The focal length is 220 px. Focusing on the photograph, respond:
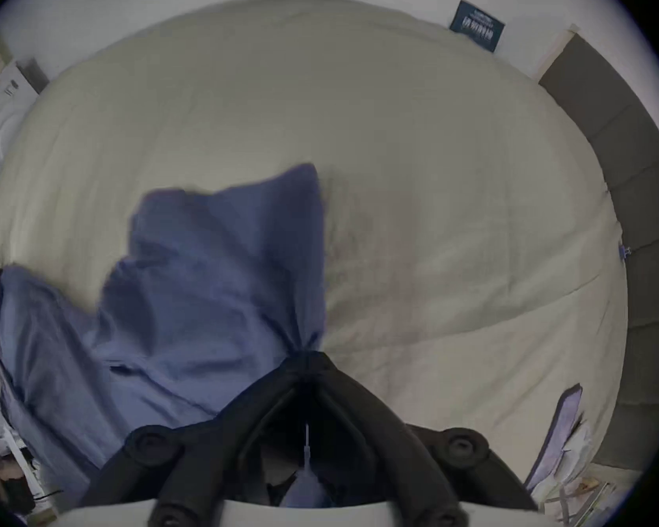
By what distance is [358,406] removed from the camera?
2.58 inches

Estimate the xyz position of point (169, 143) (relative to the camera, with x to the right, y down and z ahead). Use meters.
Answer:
(-0.146, -0.111, 0.151)

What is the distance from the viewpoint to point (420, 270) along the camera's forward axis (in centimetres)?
15.1

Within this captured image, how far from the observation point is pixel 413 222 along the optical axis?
15.7cm

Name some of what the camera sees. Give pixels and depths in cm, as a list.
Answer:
- shirt [186, 289]: 18.3 cm

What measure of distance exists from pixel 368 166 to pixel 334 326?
120mm

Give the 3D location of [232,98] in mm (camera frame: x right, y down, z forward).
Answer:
(-92, -162, 166)

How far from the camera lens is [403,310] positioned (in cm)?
14.4

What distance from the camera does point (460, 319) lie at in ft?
0.484

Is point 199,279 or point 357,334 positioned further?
point 199,279

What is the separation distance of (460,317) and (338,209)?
121 mm

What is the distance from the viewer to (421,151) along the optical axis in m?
0.172

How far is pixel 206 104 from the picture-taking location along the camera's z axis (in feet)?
0.531

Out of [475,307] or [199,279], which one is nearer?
[475,307]

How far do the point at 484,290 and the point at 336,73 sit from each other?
10.18 inches

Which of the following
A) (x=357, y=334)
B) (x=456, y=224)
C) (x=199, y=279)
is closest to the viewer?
(x=357, y=334)

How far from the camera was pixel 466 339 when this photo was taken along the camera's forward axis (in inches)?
5.71
